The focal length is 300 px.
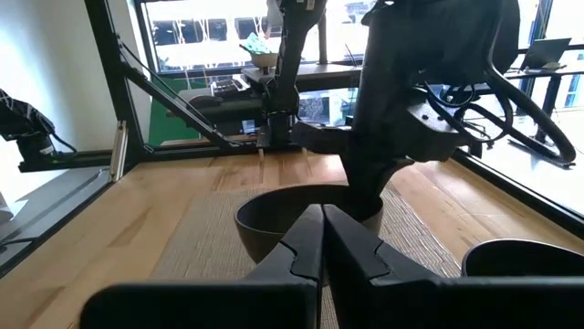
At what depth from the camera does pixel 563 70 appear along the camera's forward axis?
7.749ft

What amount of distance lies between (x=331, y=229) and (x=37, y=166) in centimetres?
86.8

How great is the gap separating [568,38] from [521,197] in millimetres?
2906

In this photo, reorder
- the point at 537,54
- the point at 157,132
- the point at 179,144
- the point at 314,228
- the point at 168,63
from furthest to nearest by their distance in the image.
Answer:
the point at 168,63 > the point at 537,54 > the point at 157,132 > the point at 179,144 > the point at 314,228

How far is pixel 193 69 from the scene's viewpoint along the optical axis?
3280mm

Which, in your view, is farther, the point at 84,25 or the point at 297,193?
the point at 84,25

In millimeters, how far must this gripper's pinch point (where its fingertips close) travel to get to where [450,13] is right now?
187

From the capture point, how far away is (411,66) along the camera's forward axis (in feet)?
0.837

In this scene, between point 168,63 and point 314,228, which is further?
point 168,63

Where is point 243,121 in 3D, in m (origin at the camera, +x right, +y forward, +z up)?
(-0.183, 1.008, 0.148)

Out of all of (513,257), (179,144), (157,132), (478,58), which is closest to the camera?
(513,257)

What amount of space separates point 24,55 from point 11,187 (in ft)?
3.674

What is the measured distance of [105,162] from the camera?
2.324ft

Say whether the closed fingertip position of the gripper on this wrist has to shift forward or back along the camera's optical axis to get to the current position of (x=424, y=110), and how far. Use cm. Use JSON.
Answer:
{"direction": "forward", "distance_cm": 15.5}

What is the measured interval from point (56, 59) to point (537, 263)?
11.854 feet

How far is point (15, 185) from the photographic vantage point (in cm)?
224.5

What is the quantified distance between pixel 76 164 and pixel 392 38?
0.777 m

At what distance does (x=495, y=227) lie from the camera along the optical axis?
402 mm

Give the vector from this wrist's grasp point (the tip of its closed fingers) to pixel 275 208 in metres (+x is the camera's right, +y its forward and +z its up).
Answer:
(-0.038, 0.256, -0.035)

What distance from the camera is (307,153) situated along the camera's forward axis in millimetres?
725

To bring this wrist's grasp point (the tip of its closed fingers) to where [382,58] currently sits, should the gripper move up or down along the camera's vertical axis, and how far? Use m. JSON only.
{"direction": "up", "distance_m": 0.114}

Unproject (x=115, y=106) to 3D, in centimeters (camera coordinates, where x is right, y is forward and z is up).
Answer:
(-41.1, 66.5, 13.2)

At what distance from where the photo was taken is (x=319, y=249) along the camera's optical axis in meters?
0.072

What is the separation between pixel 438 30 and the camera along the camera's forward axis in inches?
8.64

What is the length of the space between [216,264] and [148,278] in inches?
3.06

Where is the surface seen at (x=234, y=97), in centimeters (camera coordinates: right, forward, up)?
(-22.4, 105.0, 23.9)
